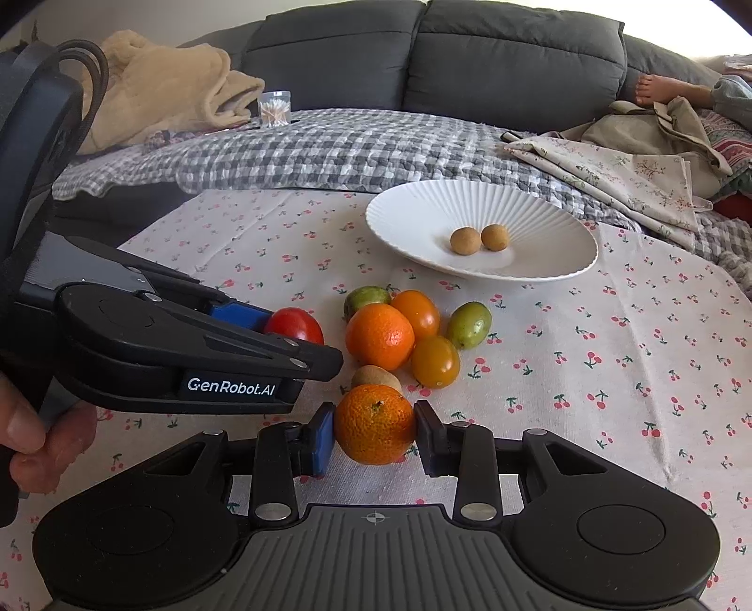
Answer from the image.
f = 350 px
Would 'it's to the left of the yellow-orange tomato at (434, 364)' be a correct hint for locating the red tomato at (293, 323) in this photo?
yes
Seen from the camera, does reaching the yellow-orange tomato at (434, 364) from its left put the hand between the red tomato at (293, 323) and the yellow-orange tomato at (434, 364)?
yes
